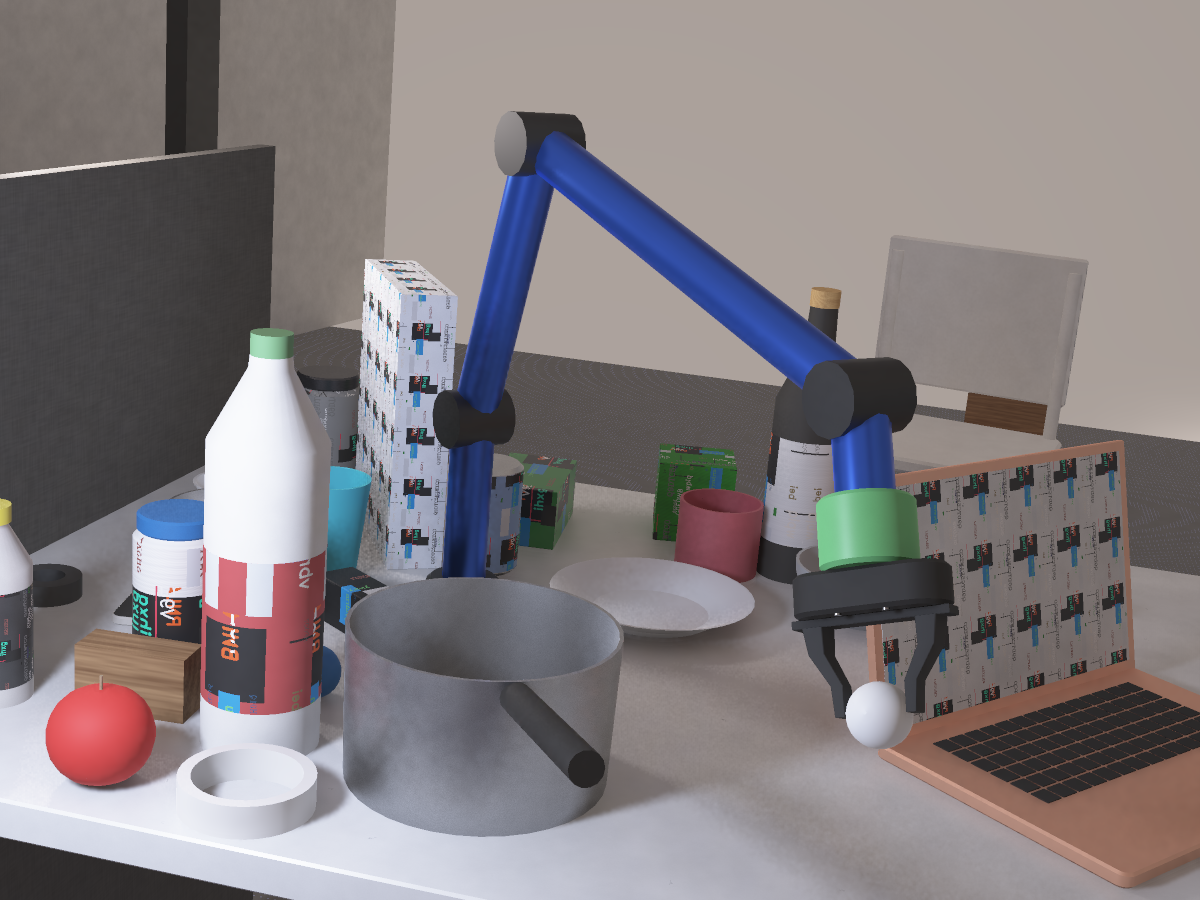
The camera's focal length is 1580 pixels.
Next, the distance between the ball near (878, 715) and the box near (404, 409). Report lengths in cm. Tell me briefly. distance from the ball near (878, 715) to the box near (404, 409) is roughly 68 centimetres
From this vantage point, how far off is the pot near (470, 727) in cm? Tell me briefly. The estimated depth of the pot near (470, 727) from the camera is 105 centimetres.
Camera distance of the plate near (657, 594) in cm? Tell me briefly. The plate near (657, 594) lies at roughly 155 centimetres from the camera.
